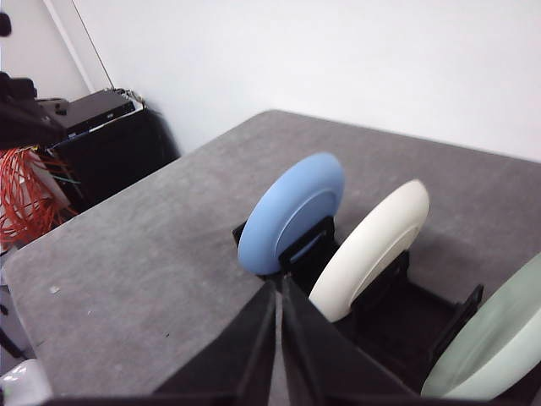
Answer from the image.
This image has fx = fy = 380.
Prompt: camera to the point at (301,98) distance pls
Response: roughly 41.7 inches

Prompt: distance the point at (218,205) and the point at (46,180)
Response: roughly 67.8 inches

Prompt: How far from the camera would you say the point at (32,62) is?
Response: roughly 86.2 inches

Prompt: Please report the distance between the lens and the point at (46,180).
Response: roughly 82.4 inches

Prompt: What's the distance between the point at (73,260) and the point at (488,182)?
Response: roughly 30.8 inches

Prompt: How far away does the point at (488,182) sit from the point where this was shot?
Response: roughly 26.0 inches

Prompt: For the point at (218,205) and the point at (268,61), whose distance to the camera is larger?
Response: the point at (268,61)

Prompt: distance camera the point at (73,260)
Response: roughly 29.6 inches

